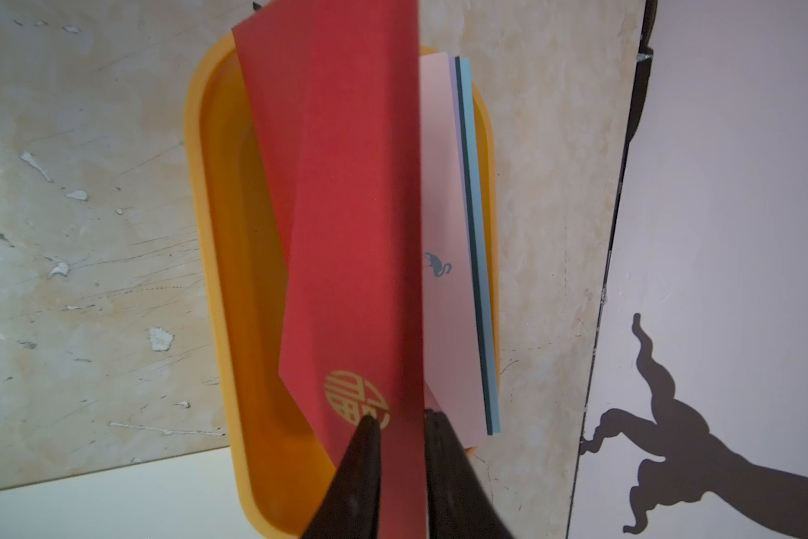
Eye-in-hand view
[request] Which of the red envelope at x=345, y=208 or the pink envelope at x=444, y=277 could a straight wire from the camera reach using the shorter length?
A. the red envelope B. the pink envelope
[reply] A
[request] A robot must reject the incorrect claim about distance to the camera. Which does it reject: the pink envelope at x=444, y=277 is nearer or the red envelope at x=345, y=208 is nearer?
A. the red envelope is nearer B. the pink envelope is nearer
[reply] B
